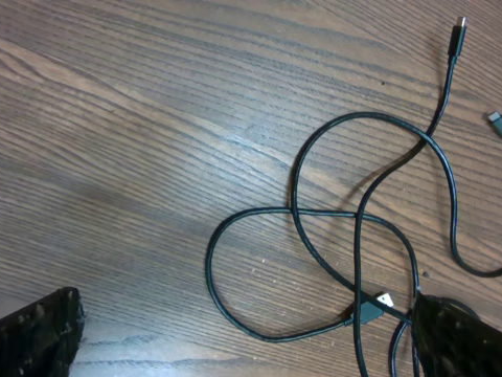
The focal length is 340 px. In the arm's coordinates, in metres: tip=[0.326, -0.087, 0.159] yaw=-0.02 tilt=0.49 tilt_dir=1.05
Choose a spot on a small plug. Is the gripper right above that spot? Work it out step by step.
Small plug: pixel (457, 38)
Where the gripper would land: (196, 226)
Error right in the picture ~ 0.226 m
Error up in the picture ~ 0.163 m
Picture right, in the arm's axes = (cos(yaw), sin(yaw)) = (cos(-0.02), sin(-0.02)) = (1.000, -0.020)
Picture up, in the arm's axes = (-sin(yaw), cos(yaw)) = (0.020, 1.000)
Move = error right * picture right + error up * picture up = 0.226 * (1.000, -0.020) + 0.163 * (0.020, 1.000) = (0.229, 0.158) m
Goal = tip + move = (0.326, -0.087) + (0.229, 0.158) = (0.555, 0.071) m
Length of the move = sqrt(0.229**2 + 0.158**2) = 0.278 m
Lined up (within 0.02 m)? 0.278 >= 0.02, so no
